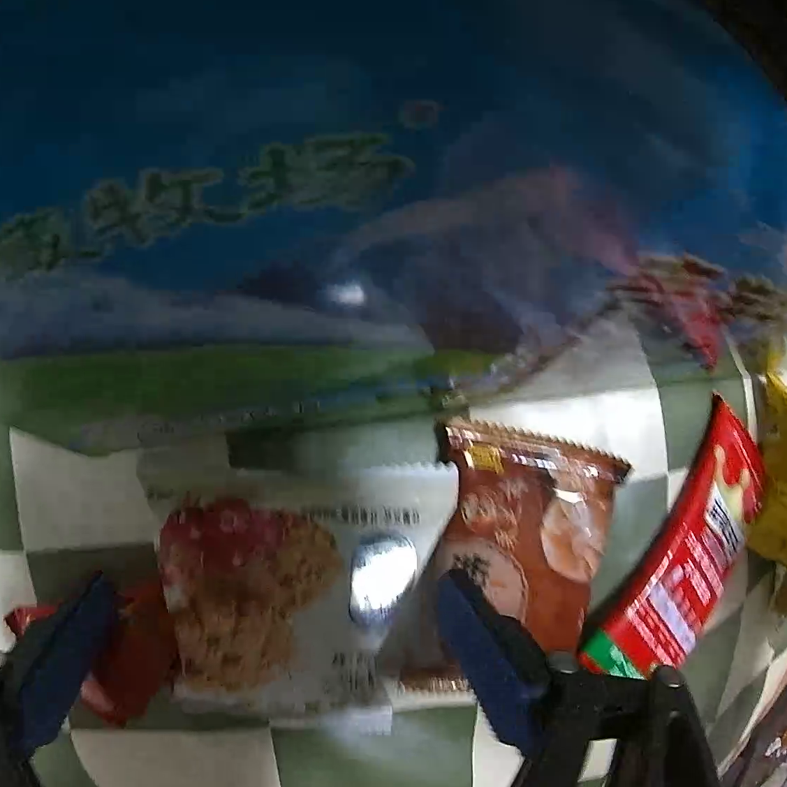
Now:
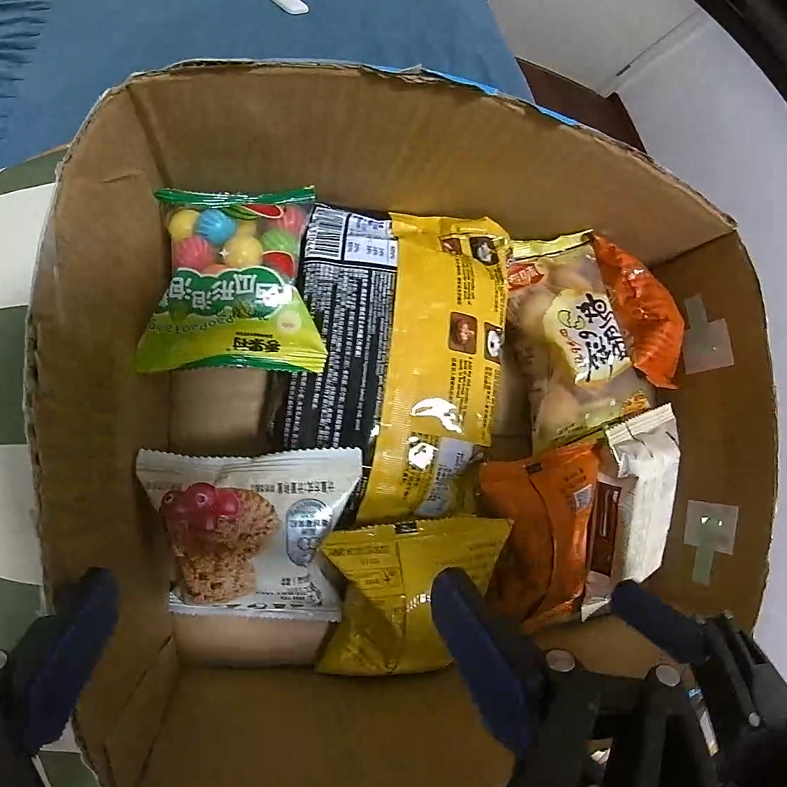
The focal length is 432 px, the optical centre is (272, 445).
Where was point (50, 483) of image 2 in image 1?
moved
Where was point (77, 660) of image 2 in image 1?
on the gripper
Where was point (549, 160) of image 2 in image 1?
out of view
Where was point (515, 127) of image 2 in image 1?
out of view
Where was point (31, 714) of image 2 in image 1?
on the gripper
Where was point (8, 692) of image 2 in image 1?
on the gripper
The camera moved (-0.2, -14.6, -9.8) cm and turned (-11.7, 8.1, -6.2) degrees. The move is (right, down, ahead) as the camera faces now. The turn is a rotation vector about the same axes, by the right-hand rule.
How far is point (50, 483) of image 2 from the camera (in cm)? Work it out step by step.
In image 1: it moved, so can't triangulate
Depth ≈ 10.0 cm
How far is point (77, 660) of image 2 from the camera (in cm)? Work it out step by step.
In image 1: it moves with the camera, so can't triangulate
Depth ≈ 8.0 cm
